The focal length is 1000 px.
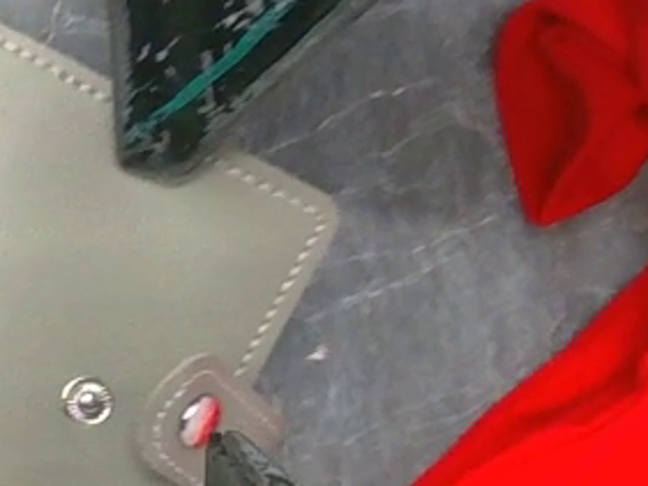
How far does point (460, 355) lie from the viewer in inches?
8.82

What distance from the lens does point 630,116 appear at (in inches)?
9.07

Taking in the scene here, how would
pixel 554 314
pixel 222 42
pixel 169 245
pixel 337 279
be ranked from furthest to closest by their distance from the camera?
1. pixel 554 314
2. pixel 337 279
3. pixel 169 245
4. pixel 222 42

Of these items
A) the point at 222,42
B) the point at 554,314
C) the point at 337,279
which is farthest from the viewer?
the point at 554,314

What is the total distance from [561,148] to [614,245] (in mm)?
28

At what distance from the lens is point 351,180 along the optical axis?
216mm

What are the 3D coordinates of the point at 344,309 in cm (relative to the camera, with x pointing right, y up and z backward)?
(0.4, -1.4, -21.4)

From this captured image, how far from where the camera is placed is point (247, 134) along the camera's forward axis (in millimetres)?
207

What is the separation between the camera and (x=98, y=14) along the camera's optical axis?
0.196 meters

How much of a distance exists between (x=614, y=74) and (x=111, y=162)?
106 mm

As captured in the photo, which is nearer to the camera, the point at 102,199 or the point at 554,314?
the point at 102,199

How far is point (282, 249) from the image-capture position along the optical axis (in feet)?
0.598

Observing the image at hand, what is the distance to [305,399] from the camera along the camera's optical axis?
0.687ft

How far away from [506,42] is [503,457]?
0.085 m

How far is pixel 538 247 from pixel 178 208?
0.089 meters

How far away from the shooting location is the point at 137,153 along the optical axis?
171 millimetres

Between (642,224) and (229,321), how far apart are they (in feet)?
0.353

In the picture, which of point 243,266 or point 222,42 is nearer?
point 222,42

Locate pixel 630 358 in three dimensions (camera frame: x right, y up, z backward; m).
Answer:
(0.061, -0.025, -0.226)

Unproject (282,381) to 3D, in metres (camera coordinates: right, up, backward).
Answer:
(-0.009, -0.028, -0.207)

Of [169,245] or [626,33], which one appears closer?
[169,245]

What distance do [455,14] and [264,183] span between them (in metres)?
0.069

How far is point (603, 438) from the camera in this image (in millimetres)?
212
